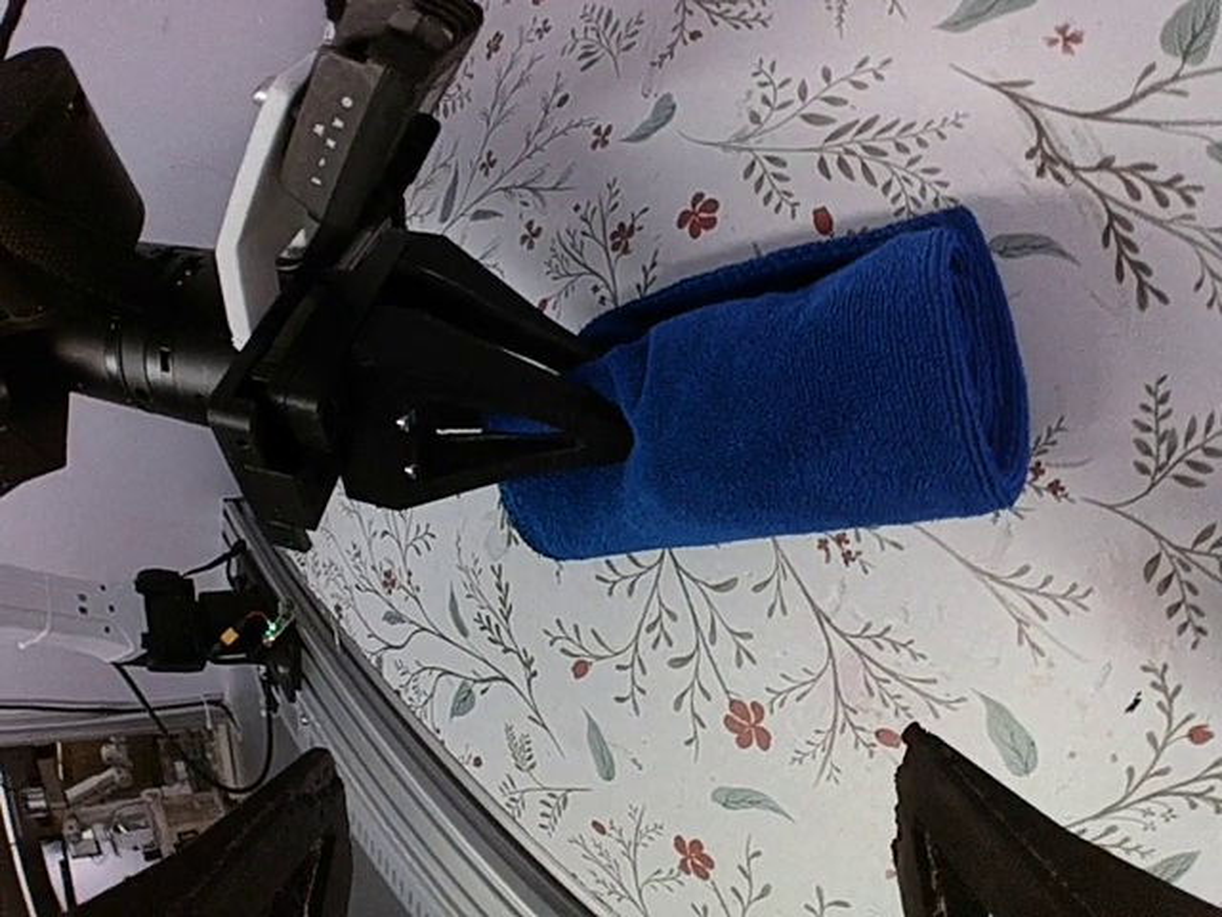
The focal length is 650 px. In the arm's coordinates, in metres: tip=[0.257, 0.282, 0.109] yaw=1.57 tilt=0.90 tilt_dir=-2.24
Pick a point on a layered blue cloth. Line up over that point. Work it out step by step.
Layered blue cloth: at (825, 386)
Where the gripper would land: (876, 654)
Gap right in the picture: about 0.009 m (measured parallel to the ground, though from here the point appears left of the landing spot)
Gap up in the picture: about 0.067 m
Picture right, in the arm's axes = (cos(yaw), sin(yaw)) = (cos(1.57), sin(1.57)) = (0.001, 1.000)
Picture up, in the arm's axes = (-sin(yaw), cos(yaw)) = (-1.000, 0.001)
Move = gap right * picture right + gap up * picture up = 0.009 * (0.001, 1.000) + 0.067 * (-1.000, 0.001) = (-0.067, 0.009) m
New position = tip + move = (0.257, 0.282) + (-0.067, 0.009) = (0.190, 0.291) m
Length of the move = sqrt((-0.067)^2 + 0.009^2) = 0.068 m
Lined up before moving (within 0.02 m)? 0.068 >= 0.02, so no
